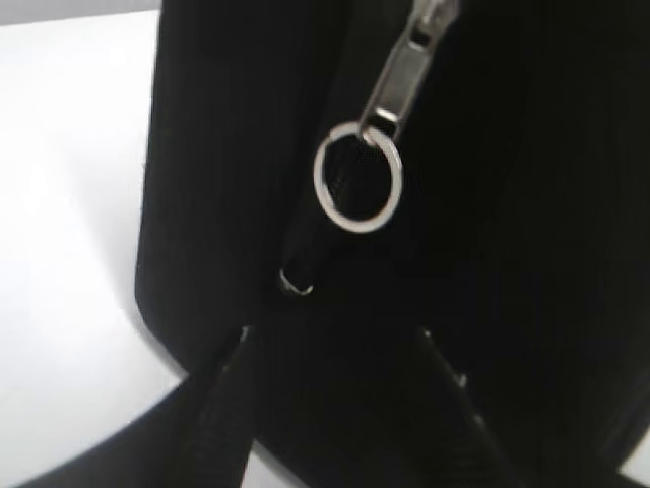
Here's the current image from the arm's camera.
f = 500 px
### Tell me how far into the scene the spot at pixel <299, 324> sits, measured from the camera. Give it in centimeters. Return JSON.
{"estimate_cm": 13.7}

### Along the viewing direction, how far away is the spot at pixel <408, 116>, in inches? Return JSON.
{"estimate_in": 4.1}

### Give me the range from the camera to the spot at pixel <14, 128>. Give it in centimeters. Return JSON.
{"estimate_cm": 23.0}

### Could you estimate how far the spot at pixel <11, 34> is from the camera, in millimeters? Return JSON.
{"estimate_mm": 287}

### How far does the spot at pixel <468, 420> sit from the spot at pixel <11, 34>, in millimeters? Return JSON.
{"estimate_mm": 322}

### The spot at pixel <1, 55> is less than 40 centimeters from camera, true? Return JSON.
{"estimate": true}

